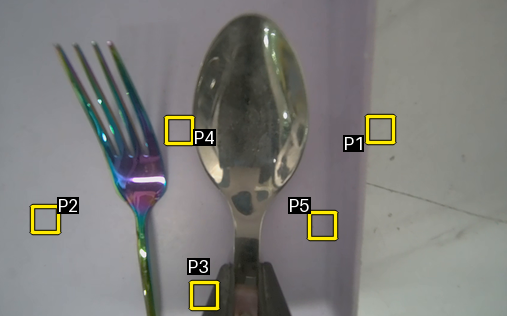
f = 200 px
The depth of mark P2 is 8.6cm.
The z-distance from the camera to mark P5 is 9.2cm.
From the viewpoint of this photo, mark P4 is 8.2cm away.
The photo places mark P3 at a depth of 9.5cm.
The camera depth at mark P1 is 8.9cm.
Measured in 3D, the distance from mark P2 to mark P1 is 15.1cm.
